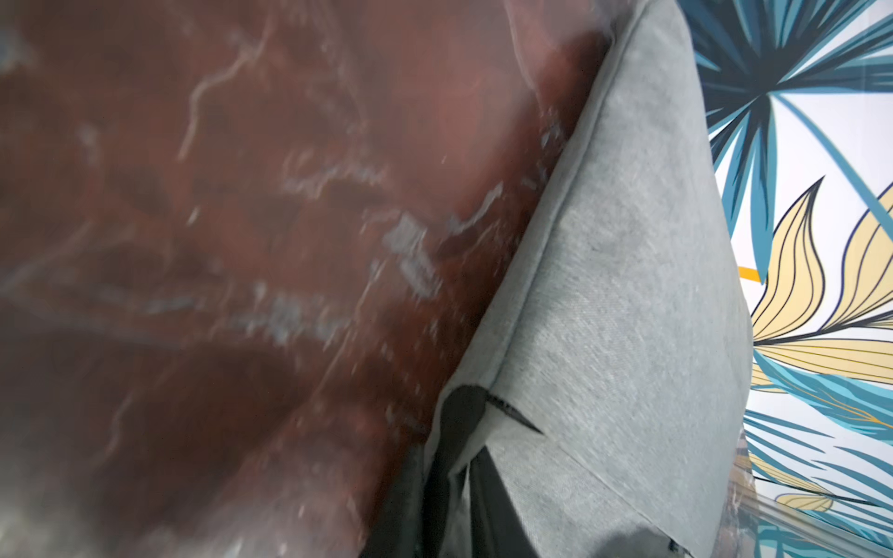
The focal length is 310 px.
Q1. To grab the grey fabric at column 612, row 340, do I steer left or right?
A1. Right

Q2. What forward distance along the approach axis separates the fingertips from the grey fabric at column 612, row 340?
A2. 4.6 cm

